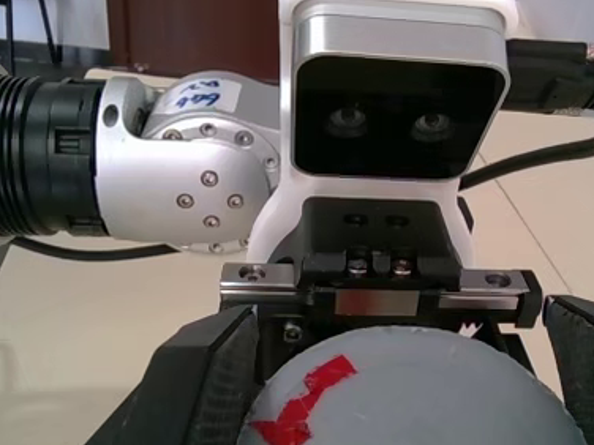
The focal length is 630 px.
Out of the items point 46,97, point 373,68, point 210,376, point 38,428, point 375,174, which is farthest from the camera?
point 38,428

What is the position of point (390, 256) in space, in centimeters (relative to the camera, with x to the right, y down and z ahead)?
(2.1, 0.7, 13.5)

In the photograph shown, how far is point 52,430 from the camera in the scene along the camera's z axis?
0.311m

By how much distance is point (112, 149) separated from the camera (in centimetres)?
20.4

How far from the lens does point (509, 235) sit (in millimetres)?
496

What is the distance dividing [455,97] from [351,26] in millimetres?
25

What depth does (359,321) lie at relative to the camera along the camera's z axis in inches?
5.30

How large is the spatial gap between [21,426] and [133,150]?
18.2cm

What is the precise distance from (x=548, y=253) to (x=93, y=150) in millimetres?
386

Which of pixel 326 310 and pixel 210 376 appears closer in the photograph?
pixel 210 376

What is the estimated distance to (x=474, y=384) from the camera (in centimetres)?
8.4

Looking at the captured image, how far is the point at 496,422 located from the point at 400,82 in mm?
66

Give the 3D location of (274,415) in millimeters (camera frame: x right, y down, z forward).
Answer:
(-3, 25, 81)

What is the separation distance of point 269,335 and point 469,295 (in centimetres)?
4.4

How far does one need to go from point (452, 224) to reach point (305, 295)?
51 mm

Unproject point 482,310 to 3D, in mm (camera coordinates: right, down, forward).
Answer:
(41, 19, 135)

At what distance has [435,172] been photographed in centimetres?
14.7

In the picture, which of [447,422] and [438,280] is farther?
[438,280]

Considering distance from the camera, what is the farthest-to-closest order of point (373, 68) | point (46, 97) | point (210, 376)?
point (46, 97) > point (373, 68) > point (210, 376)

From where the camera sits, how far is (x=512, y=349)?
0.141 m

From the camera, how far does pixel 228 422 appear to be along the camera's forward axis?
79 mm

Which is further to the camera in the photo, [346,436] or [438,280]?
[438,280]

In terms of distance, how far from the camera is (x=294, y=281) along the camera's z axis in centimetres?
13.4
